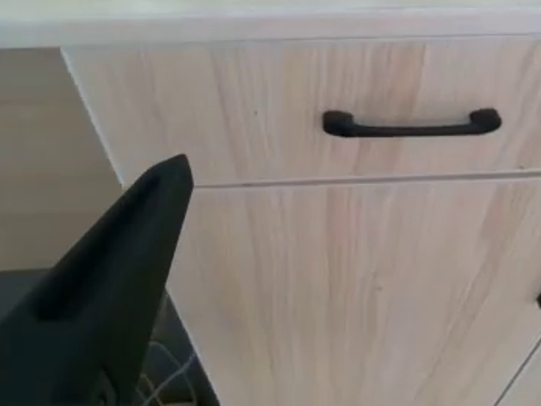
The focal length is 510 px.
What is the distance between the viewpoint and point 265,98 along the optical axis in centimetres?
36.3

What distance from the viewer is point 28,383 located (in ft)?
0.220

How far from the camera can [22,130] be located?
0.981m

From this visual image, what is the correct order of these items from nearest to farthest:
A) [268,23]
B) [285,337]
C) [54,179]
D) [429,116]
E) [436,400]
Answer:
[268,23]
[429,116]
[285,337]
[436,400]
[54,179]

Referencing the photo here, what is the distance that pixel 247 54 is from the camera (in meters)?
0.333

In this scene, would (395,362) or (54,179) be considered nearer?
(395,362)

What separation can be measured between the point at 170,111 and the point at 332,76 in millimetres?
118

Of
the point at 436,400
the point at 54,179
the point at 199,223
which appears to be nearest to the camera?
the point at 199,223

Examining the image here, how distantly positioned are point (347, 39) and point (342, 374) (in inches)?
20.11

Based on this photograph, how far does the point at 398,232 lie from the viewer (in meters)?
0.475

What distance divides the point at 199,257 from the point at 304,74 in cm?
22.7

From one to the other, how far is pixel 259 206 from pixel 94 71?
0.171 metres

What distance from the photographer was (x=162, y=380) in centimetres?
114.4

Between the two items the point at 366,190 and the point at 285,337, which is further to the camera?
the point at 285,337

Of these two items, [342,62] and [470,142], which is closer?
[342,62]

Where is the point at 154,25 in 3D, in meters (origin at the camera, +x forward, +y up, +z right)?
(0.317, 0.108, -0.069)

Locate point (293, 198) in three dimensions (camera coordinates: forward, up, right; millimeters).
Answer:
(442, 4, 21)

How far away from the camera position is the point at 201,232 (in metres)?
0.475

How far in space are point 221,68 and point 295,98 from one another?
0.056 m

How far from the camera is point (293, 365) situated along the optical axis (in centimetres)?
67.0

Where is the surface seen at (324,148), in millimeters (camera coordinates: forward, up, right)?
(409, 44, 45)

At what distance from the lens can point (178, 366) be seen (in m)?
1.157

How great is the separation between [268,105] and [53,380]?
31.6 cm
